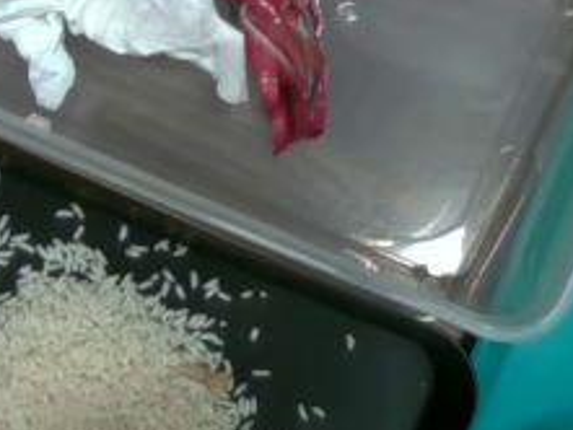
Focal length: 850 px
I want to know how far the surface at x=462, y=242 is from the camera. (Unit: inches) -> 13.0 in from the camera.
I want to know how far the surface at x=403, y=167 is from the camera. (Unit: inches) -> 13.1 in from the camera.
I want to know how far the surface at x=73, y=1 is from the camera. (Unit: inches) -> 12.3 in from the camera.
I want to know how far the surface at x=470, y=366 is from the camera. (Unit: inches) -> 12.6 in from the camera.
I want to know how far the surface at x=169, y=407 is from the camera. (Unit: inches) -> 13.0 in from the camera.
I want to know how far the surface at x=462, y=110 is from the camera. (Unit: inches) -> 13.1 in from the camera.
